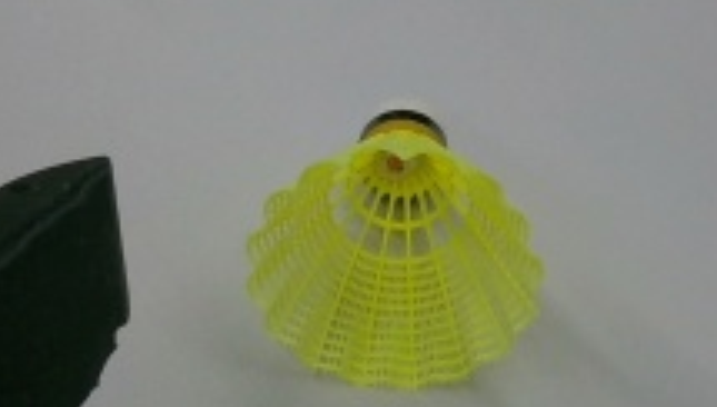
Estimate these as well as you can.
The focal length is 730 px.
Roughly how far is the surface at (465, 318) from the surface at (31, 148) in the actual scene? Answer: 0.145m
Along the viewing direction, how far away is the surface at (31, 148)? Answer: 0.232m
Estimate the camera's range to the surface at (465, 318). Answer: 0.181m
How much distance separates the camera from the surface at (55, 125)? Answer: 0.239m
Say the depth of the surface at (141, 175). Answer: 0.224m
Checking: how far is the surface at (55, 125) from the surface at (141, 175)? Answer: 0.039m
